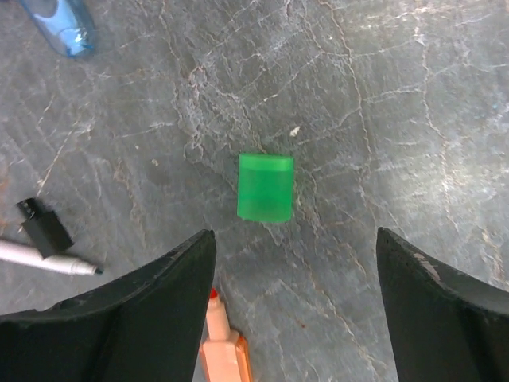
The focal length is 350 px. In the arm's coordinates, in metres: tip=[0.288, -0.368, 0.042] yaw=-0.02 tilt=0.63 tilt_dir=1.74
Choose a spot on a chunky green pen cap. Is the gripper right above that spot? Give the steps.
Chunky green pen cap: at (265, 170)
Spot straight below the gripper: (303, 213)
Gap right in the picture ~ -0.015 m
Gap up in the picture ~ 0.025 m
Picture right, in the arm's axes = (cos(yaw), sin(yaw)) = (cos(-0.02), sin(-0.02)) = (1.000, -0.020)
Picture up, in the arm's axes = (-sin(yaw), cos(yaw)) = (0.020, 1.000)
Move = gap right * picture right + gap up * picture up = -0.015 * (1.000, -0.020) + 0.025 * (0.020, 1.000) = (-0.014, 0.025) m
New position = tip + move = (0.288, -0.368) + (-0.014, 0.025) = (0.274, -0.343) m
Length of the move = sqrt((-0.014)**2 + 0.025**2) = 0.029 m
Lined up (within 0.02 m)? 0.029 >= 0.02, so no
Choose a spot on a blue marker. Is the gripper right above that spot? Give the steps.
Blue marker: at (61, 16)
Spot straight below the gripper: (303, 213)
Gap right in the picture ~ -0.106 m
Gap up in the picture ~ 0.093 m
Picture right, in the arm's axes = (cos(yaw), sin(yaw)) = (cos(-0.02), sin(-0.02)) = (1.000, -0.020)
Picture up, in the arm's axes = (-sin(yaw), cos(yaw)) = (0.020, 1.000)
Move = gap right * picture right + gap up * picture up = -0.106 * (1.000, -0.020) + 0.093 * (0.020, 1.000) = (-0.104, 0.095) m
New position = tip + move = (0.288, -0.368) + (-0.104, 0.095) = (0.184, -0.273) m
Length of the move = sqrt((-0.104)**2 + 0.095**2) = 0.141 m
Lined up (within 0.02 m)? 0.141 >= 0.02, so no
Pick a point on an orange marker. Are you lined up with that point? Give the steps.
Orange marker: at (225, 357)
Spot straight below the gripper: (303, 213)
Gap right in the picture ~ -0.043 m
Gap up in the picture ~ -0.084 m
Picture right, in the arm's axes = (cos(yaw), sin(yaw)) = (cos(-0.02), sin(-0.02)) = (1.000, -0.020)
Picture up, in the arm's axes = (-sin(yaw), cos(yaw)) = (0.020, 1.000)
Move = gap right * picture right + gap up * picture up = -0.043 * (1.000, -0.020) + (-0.084) * (0.020, 1.000) = (-0.045, -0.083) m
New position = tip + move = (0.288, -0.368) + (-0.045, -0.083) = (0.243, -0.451) m
Length of the move = sqrt((-0.045)**2 + (-0.083)**2) = 0.094 m
Lined up (within 0.02 m)? 0.094 >= 0.02, so no
